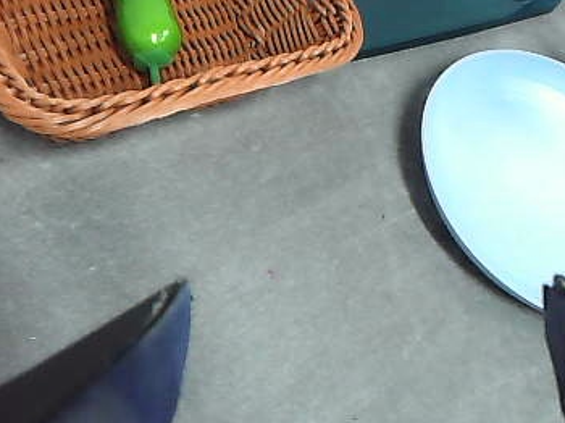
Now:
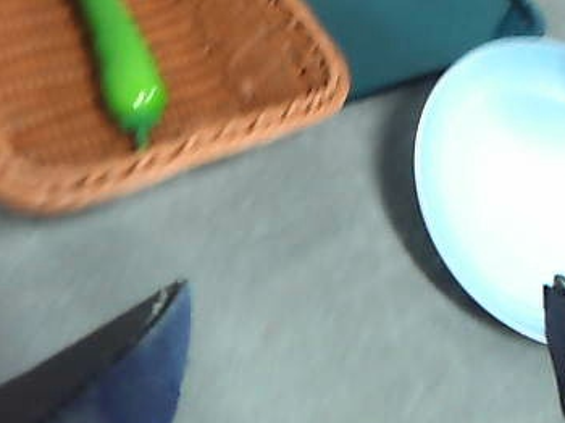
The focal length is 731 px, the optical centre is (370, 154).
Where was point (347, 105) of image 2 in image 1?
[360, 56]
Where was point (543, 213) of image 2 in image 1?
[549, 176]
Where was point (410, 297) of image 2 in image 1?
[413, 248]
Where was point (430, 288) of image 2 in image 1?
[432, 242]
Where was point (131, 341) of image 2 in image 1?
on the gripper
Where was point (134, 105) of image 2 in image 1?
[149, 43]
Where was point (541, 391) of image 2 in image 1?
[538, 347]
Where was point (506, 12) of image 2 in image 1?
out of view
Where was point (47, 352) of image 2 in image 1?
[55, 276]
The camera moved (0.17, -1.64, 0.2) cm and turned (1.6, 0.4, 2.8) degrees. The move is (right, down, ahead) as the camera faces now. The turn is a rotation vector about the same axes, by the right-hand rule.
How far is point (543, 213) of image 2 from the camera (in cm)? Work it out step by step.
In image 1: (549, 176)
Lens distortion: small
With the camera's turn undone = (549, 176) rotated by (-1.6, -0.4, -2.8) degrees = (545, 188)
Shift in y = 188 - 213 = -25 px
Pixels from centre = 188 - 154 = 34 px
Depth = (focal length * move down - pixels from centre * move ahead) / shift = (731 * (-1.64) - 34 * 0.2) / (-25) = (-1198.84 - 6.8) / (-25) = -1205.64 / (-25) = 48.2 cm
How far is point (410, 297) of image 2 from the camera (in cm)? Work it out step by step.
In image 1: (413, 248)
Lens distortion: small
With the camera's turn undone = (413, 248) rotated by (-1.6, -0.4, -2.8) degrees = (413, 267)
Shift in y = 267 - 297 = -30 px
Pixels from centre = 267 - 154 = 113 px
Depth = (focal length * move down - pixels from centre * move ahead) / shift = (731 * (-1.64) - 113 * 0.2) / (-30) = (-1198.84 - 22.6) / (-30) = -1221.44 / (-30) = 40.7 cm
